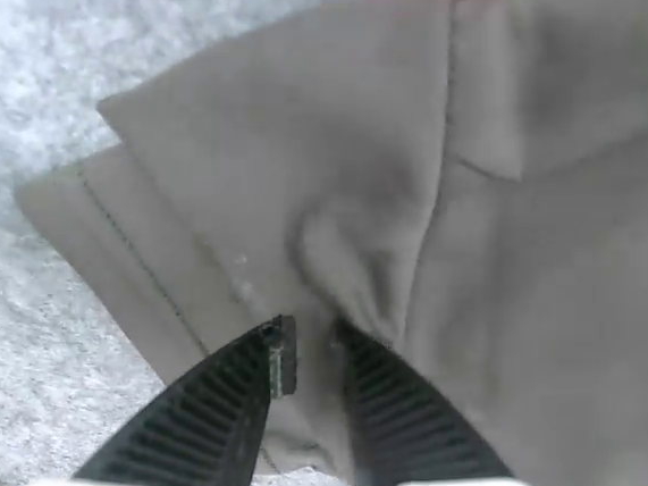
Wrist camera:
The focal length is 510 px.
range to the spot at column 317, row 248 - 12.0cm.
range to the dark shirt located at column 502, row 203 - 11.3cm.
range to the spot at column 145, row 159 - 11.4cm.
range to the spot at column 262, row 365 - 11.3cm.
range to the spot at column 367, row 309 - 12.8cm.
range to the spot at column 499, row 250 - 11.9cm.
